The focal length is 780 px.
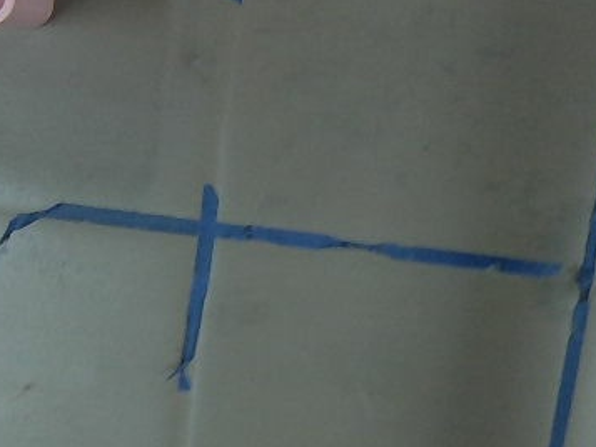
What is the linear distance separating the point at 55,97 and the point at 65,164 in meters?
0.039

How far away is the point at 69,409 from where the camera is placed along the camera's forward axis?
18.85 inches

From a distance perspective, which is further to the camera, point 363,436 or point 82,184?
point 363,436

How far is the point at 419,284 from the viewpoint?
478mm

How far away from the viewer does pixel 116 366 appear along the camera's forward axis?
476mm

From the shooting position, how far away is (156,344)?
1.559ft

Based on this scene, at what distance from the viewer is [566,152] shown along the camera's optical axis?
1.541 ft

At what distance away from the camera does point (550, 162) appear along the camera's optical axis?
0.470m

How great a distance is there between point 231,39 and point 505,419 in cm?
29.2

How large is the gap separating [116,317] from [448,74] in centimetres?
24.6

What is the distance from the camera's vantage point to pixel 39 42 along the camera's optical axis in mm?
443

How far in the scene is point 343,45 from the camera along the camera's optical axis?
45.2cm

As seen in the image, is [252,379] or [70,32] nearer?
[70,32]

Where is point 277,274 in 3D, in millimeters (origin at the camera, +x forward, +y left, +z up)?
(472, 12, -31)

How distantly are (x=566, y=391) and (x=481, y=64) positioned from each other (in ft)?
0.708

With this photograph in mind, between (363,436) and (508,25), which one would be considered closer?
(508,25)

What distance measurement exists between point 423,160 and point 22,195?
0.236 m

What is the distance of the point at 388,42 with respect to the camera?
45.3cm

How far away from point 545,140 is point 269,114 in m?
0.168

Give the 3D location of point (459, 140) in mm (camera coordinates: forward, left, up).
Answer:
(465, -98, 50)

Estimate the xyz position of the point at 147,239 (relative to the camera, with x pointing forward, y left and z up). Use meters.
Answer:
(0.464, 0.089, -0.009)
